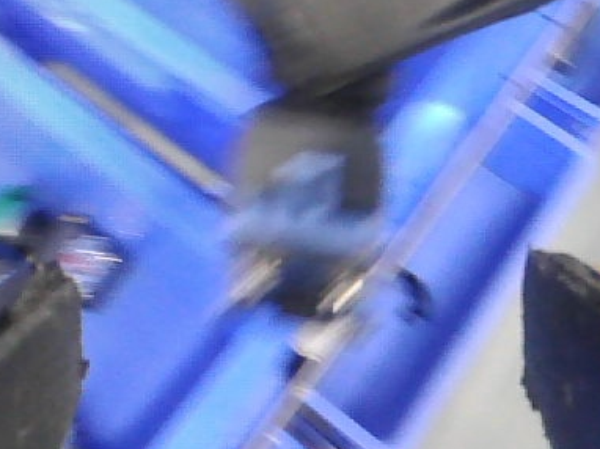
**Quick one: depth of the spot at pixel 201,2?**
~0.516 metres

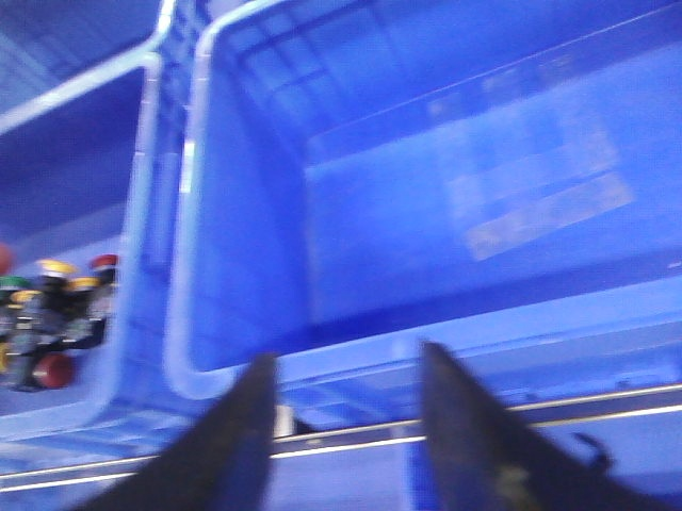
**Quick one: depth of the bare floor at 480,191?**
~0.457 metres

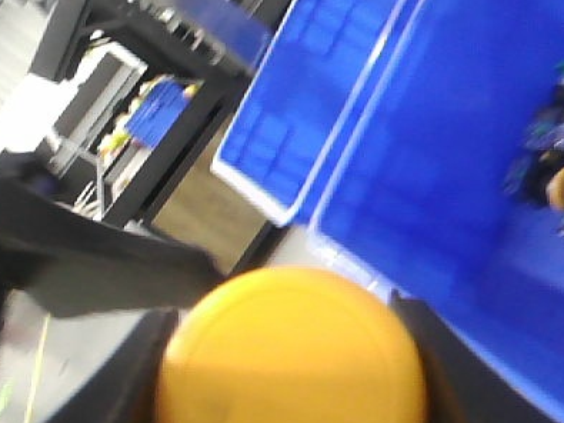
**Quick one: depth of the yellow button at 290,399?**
~0.098 metres

